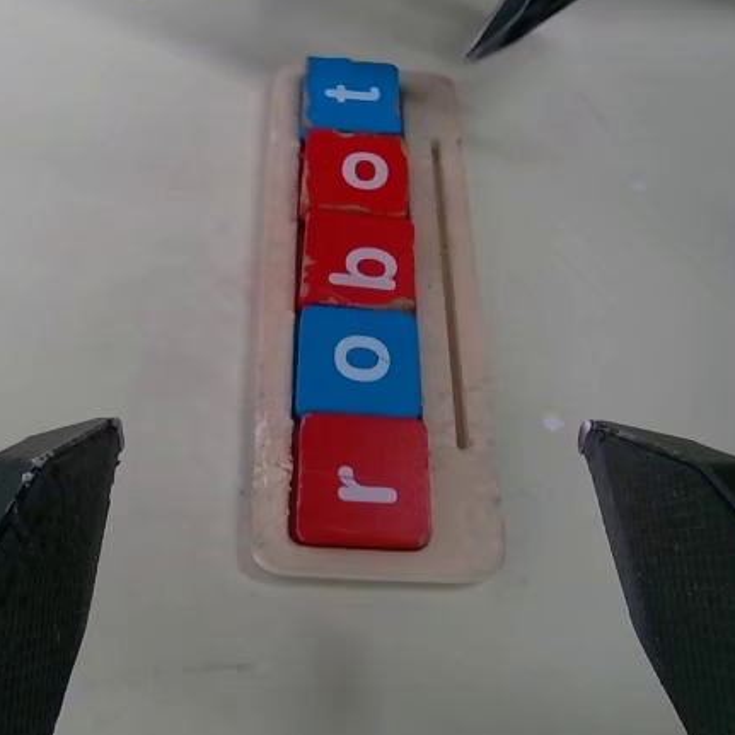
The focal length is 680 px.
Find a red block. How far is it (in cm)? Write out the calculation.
Position in the image: (362, 468)
Edges: (297, 479), (429, 486)
Size in the image = √((429 - 297)² + (486 - 479)²) = 132 px
True size ≈ 3.0 cm
Depth = focal length × true size / size in the image = 680 × 3.0 / 132 = 15.5 cm
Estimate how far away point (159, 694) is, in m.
0.139
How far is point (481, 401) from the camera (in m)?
0.174
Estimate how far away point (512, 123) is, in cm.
22.0
